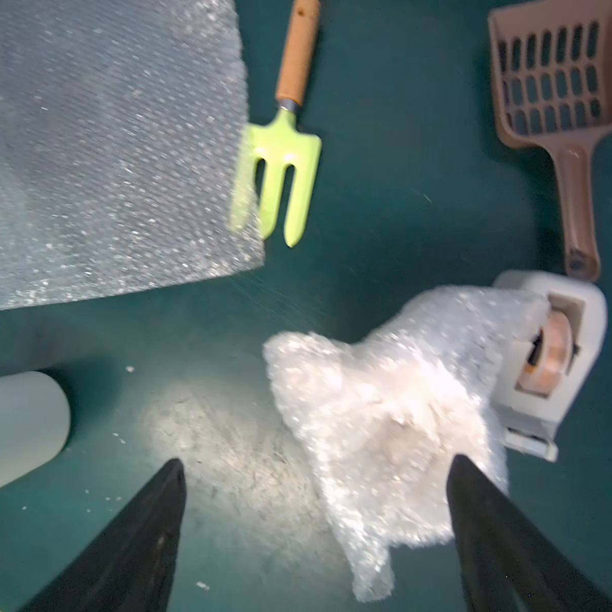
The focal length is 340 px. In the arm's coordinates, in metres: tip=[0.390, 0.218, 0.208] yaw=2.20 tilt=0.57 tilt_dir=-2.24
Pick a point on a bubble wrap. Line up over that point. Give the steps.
Bubble wrap: at (68, 111)
Going straight down, the gripper lands at: (336, 413)
Offset right in the picture: about -0.277 m
Offset up in the picture: about 0.238 m
Picture right, in the arm's axes = (cos(yaw), sin(yaw)) = (cos(2.20), sin(2.20)) = (-0.589, 0.808)
Picture up, in the arm's axes = (-sin(yaw), cos(yaw)) = (-0.808, -0.589)
Move = offset right * picture right + offset up * picture up = -0.277 * (-0.589, 0.808) + 0.238 * (-0.808, -0.589) = (-0.029, -0.364) m
New position = tip + move = (0.390, 0.218) + (-0.029, -0.364) = (0.361, -0.146) m
Distance to move = sqrt((-0.029)^2 + (-0.364)^2) = 0.365 m
Lined up already (within 0.02 m)? 0.365 >= 0.02, so no
